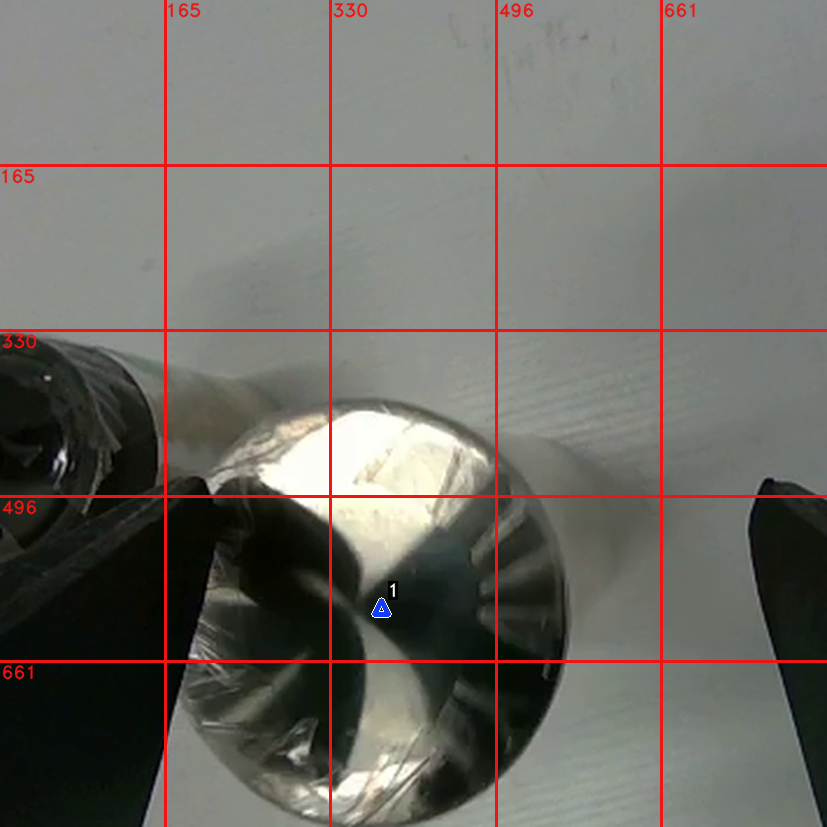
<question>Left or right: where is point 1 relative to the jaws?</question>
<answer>left</answer>
